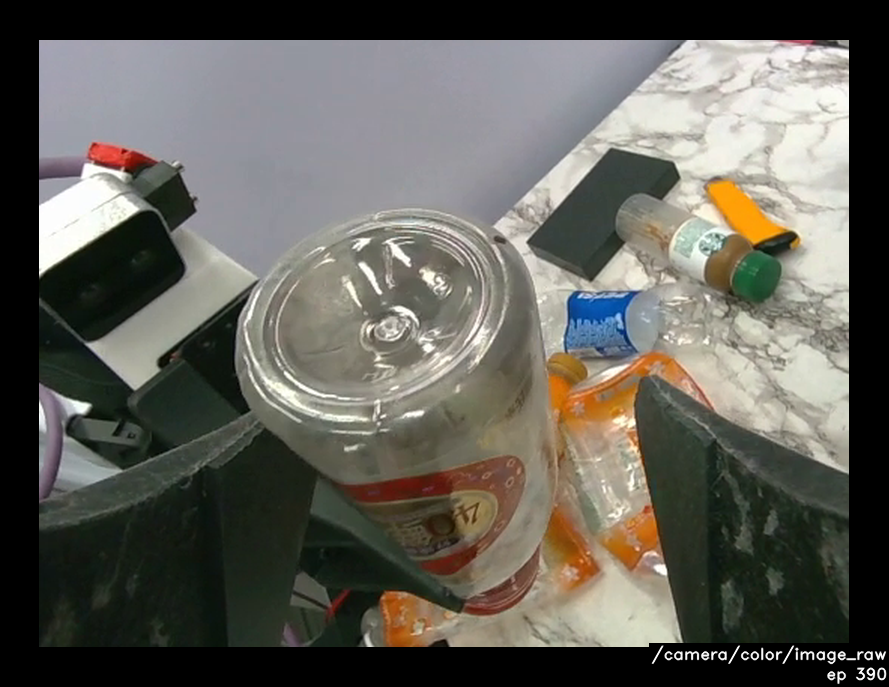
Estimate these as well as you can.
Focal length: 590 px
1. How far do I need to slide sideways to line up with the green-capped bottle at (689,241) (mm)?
173 millimeters right.
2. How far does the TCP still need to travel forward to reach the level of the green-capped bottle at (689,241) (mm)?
310 millimeters.
